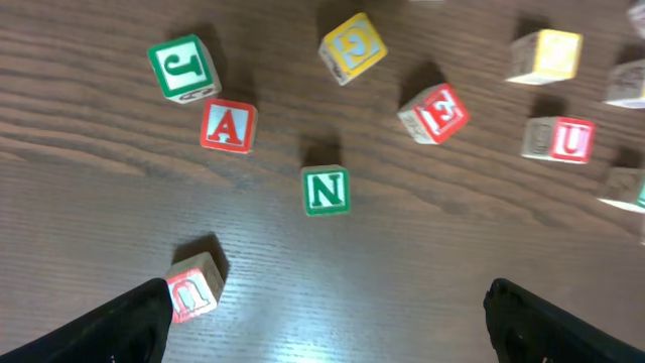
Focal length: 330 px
Q1. vertically in the picture, does the blue letter at [353, 47] go down or up to reach the U-like letter at [195, 290]?
1) up 2) down
A1. 2)

Q2. To get to the U-like letter at [195, 290], must the blue letter at [353, 47] move right or left in the picture?
1) left 2) right
A2. 1)

Q3. Does a 4cm forward stroke of the gripper carry the fingertips past the U-like letter at [195, 290]?
1) Yes 2) No
A3. 2)

